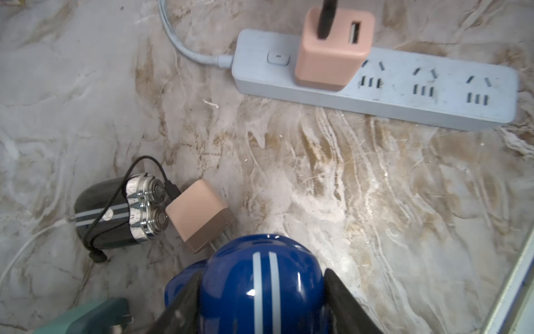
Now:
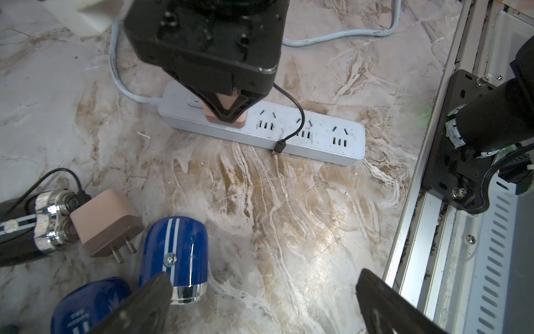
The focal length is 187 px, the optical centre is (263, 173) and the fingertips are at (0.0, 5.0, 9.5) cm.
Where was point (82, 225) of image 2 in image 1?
[180, 220]
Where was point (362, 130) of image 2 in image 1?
[514, 78]
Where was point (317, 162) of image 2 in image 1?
[431, 129]
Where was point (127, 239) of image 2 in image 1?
[223, 232]
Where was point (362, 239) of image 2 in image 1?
[484, 228]
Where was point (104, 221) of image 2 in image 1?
[203, 216]
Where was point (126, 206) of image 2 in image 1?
[218, 198]
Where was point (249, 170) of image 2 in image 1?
[338, 143]
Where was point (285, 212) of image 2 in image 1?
[384, 195]
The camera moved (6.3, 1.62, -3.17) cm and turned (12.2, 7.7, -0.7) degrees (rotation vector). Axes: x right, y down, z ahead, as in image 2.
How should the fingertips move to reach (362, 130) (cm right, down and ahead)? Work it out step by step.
Match in image 1: (514, 78)
Lens distortion: small
Corrected for the turn = (514, 78) rotated by (-12.2, -7.7, 0.7) degrees = (441, 135)
Parallax in x = 441 − 362 = 79 px
Pixels from centre = 441 − 263 = 178 px
Depth = (focal length × move right − pixels from centre × move ahead) ÷ parallax = (187 × 6.3 − 178 × (-3.17)) ÷ 79 = (1178.1 − (-564.26)) ÷ 79 = 1742.36 ÷ 79 = 22.1 cm
Right of the camera ≈ 11.8 cm
Down from the camera ≈ -4.7 cm
From the fingertips = (right, down, depth) − fingertips = (11.8, -4.7, 22.1) − (0.0, 5.0, 9.5) = (11.8, -9.7, 12.6) cm
Would the fingertips close on that exact spot? no
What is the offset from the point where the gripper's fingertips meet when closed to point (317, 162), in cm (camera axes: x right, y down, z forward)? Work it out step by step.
Match in image 1: (431, 129)
Lens distortion: small
Corrected for the turn = (431, 129) rotated by (-12.2, -7.7, 0.7) degrees = (387, 174)
Parallax in x = 387 − 317 = 70 px
Pixels from centre = 387 − 263 = 124 px
Depth = (focal length × move right − pixels from centre × move ahead) ÷ parallax = (187 × 6.3 − 124 × (-3.17)) ÷ 70 = (1178.1 − (-393.08)) ÷ 70 = 1571.18 ÷ 70 = 22.4 cm
Right of the camera = (x − centre x) × depth ÷ focal length = (317 − 263) × 22.4 ÷ 187 = 6.5 cm
Down from the camera = (y − centre y) × depth ÷ focal length = (162 − 173) × 22.4 ÷ 187 = -1.3 cm
From the fingertips = (right, down, depth) − fingertips = (6.5, -1.3, 22.4) − (0.0, 5.0, 9.5) = (6.5, -6.3, 12.9) cm
Would the fingertips close on that exact spot? no
